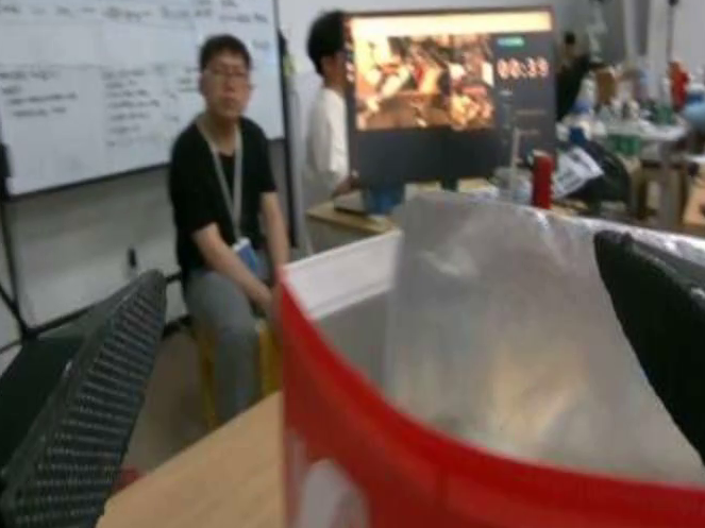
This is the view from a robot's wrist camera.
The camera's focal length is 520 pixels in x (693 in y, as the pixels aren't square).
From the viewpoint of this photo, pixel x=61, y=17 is 211 cm away.
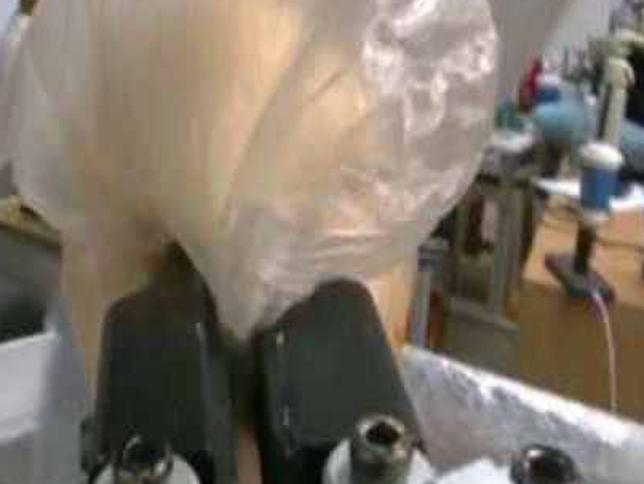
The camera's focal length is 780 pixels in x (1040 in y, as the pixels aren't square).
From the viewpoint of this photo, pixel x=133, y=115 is 13 cm away.
